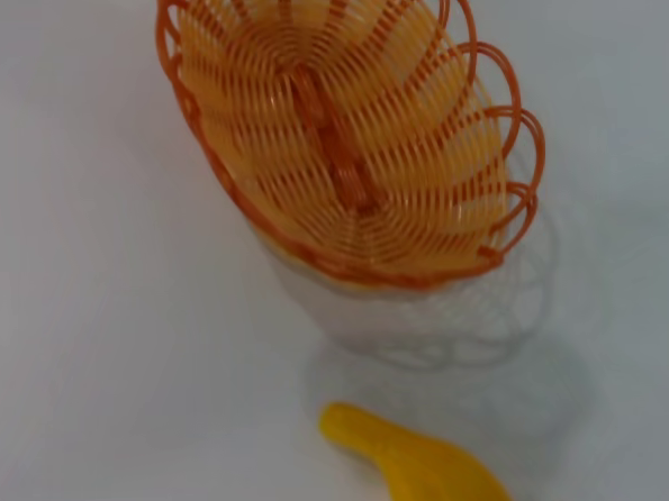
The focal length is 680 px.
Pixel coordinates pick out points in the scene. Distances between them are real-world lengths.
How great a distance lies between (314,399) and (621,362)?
11.5cm

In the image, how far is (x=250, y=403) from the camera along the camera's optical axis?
0.752ft

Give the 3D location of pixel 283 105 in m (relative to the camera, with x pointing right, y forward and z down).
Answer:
(-0.021, 0.279, -0.060)

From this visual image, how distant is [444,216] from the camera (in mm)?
258

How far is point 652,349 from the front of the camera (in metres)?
0.256

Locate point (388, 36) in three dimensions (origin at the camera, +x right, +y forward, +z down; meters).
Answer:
(0.023, 0.287, -0.090)

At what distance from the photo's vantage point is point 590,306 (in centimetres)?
26.2

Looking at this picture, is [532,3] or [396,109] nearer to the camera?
[396,109]

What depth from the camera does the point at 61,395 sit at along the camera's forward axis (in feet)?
0.733

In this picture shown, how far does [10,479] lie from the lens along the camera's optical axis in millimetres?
210

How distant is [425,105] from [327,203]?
0.060m

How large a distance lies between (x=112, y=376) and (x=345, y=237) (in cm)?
9.5

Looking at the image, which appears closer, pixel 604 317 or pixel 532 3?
pixel 604 317

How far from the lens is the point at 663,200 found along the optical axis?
29.0cm

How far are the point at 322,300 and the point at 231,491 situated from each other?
72mm

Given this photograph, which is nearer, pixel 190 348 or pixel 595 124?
pixel 190 348

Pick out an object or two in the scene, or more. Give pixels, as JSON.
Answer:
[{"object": "banana", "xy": [431, 473]}]

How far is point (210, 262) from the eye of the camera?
25.1cm
